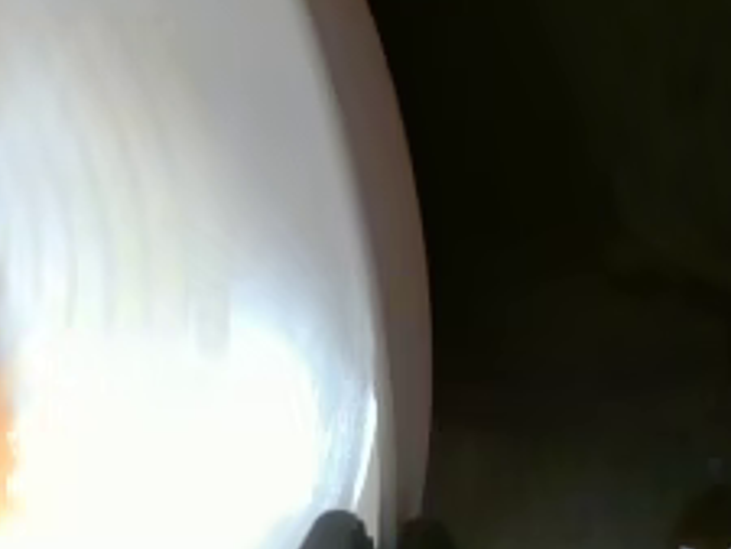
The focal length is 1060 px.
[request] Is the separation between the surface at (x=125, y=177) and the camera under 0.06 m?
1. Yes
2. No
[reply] 2
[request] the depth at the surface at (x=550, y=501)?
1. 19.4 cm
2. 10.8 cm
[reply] 2
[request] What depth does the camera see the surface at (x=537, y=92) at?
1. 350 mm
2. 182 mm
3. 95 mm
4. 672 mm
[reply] 3
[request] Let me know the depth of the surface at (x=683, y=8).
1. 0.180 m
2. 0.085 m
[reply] 2
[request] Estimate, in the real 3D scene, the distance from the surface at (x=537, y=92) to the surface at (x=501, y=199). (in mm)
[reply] 11 mm
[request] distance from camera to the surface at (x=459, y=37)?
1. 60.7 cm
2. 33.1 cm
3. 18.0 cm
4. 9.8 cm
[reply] 4
